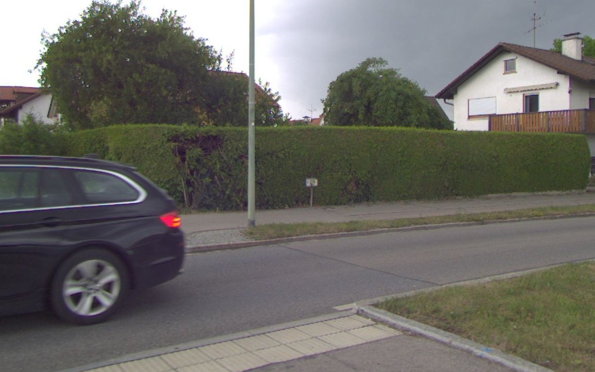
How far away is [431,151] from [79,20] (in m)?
11.9

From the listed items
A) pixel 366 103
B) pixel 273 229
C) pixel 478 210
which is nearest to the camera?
pixel 273 229

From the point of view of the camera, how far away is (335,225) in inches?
396

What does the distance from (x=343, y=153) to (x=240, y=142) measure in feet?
10.4

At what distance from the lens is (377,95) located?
2289 centimetres

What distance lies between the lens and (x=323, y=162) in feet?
44.3

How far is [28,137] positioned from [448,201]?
11646 millimetres

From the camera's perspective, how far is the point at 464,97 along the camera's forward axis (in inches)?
1463

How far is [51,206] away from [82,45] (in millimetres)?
13626

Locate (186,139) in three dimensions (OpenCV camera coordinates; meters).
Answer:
(-2.62, -1.04, 11.68)

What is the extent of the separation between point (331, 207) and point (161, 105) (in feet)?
23.7

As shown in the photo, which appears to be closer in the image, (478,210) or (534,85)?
(478,210)

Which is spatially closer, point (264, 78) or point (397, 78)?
point (264, 78)

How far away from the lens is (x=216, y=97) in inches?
713

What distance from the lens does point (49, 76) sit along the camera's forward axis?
1475cm

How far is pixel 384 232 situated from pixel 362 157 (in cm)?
457

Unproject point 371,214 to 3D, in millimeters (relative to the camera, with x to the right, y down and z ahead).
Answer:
(1601, 587, 11455)

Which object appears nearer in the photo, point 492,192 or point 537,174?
point 492,192

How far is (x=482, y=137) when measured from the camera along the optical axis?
16920 millimetres

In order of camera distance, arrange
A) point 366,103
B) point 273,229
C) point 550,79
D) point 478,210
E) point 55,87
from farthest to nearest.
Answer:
1. point 550,79
2. point 366,103
3. point 55,87
4. point 478,210
5. point 273,229

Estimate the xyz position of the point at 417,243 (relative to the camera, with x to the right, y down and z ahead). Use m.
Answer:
(1.92, 0.88, 8.60)

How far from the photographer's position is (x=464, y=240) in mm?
8979

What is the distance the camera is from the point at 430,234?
31.8ft
